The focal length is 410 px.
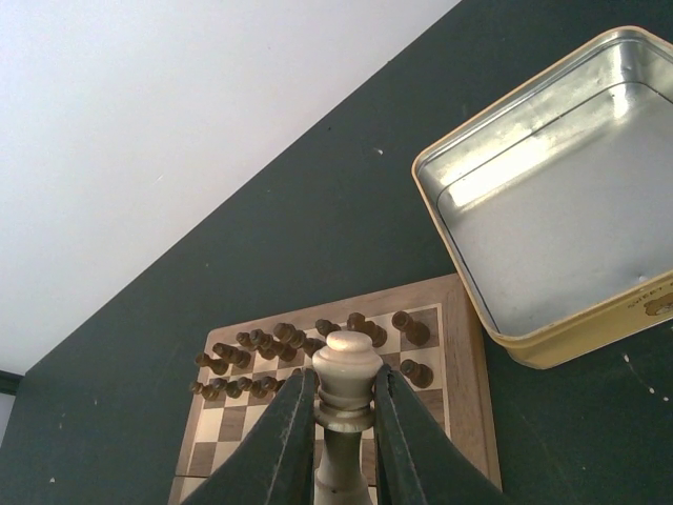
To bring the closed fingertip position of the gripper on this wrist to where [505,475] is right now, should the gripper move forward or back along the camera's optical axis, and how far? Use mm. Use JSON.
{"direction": "forward", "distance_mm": 154}

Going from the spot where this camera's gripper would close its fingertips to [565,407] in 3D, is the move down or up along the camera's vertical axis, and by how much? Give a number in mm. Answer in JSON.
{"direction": "down", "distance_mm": 61}

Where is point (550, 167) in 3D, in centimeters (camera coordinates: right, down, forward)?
(17.9, -7.0, 33.4)

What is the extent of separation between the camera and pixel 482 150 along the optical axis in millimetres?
346

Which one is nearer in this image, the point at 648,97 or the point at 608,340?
the point at 608,340

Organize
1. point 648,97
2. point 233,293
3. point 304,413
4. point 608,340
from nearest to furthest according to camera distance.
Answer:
point 304,413, point 608,340, point 648,97, point 233,293

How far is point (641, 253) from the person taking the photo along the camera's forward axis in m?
0.26

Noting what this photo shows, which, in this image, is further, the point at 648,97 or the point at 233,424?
the point at 233,424

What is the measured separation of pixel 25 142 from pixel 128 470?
43.3cm

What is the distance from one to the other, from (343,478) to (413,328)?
0.660ft

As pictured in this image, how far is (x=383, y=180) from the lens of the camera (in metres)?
0.44

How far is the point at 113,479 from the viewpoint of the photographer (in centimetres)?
47.2

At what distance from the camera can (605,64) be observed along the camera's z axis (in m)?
0.31

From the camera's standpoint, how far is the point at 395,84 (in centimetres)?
51.6

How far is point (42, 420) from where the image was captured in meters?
0.65

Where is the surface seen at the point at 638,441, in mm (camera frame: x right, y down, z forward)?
(167, 102, 221)

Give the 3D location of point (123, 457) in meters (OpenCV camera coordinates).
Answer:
(-0.246, 0.240, 0.480)

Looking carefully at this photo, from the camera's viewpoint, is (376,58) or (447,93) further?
(376,58)

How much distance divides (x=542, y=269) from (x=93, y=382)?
62.7cm

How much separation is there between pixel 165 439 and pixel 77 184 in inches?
15.07

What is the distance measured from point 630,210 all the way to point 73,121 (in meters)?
0.61

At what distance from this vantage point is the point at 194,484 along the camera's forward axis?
360 mm

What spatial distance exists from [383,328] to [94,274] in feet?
1.94

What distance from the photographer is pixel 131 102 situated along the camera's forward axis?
0.53 m

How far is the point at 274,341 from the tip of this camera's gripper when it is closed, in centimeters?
26.4

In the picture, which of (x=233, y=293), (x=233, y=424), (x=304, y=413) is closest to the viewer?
(x=304, y=413)

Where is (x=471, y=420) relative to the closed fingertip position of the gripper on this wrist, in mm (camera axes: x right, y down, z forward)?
(83, 69, 157)
